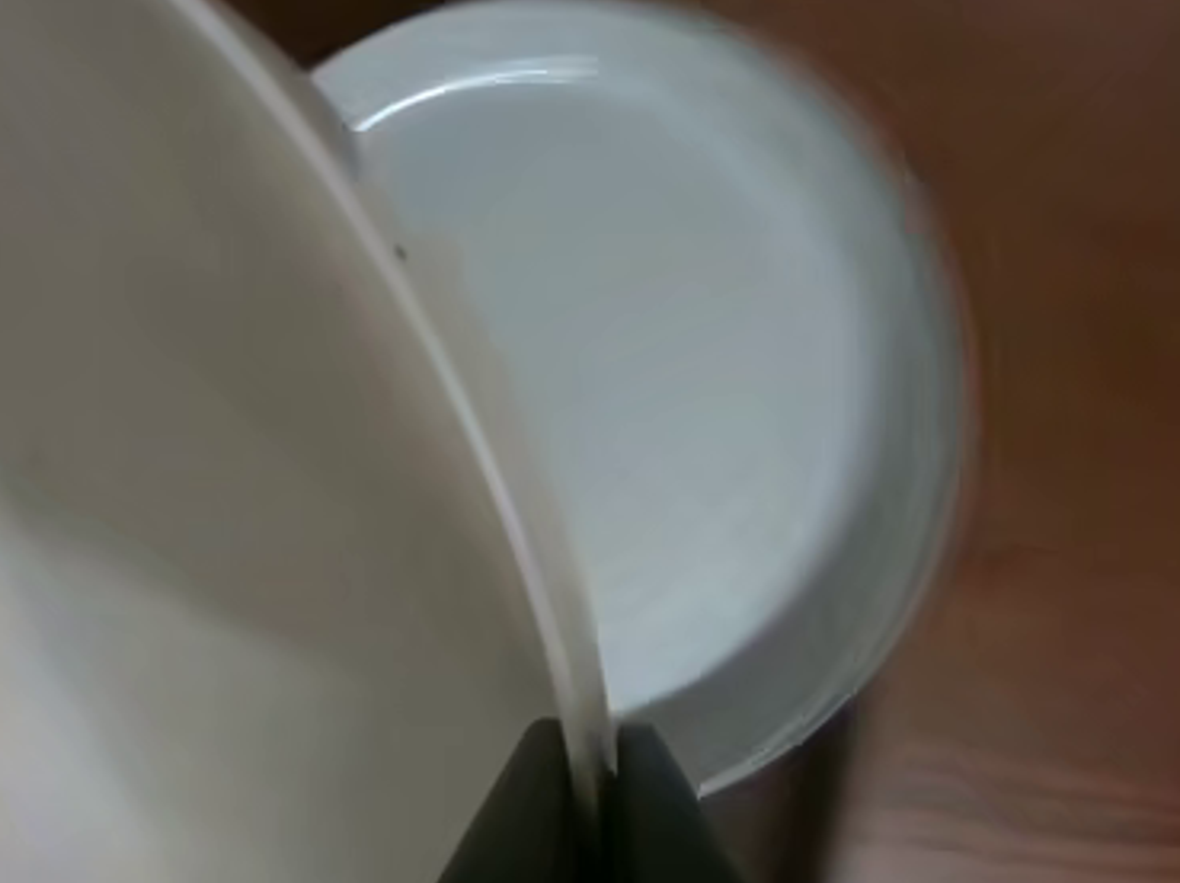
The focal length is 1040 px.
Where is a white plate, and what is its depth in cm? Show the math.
Location: (650, 206)
Opposite edges: (522, 423), (920, 233)
Apparent size = sqrt((920 - 522)**2 + (423 - 233)**2) = 441 px
True size ~ 10.9 cm
Depth = focal length * true size / apparent size = 1040 * 10.9 / 441 = 25.7 cm
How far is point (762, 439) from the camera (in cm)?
27.0
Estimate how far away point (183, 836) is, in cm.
14.2
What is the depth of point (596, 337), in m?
0.260
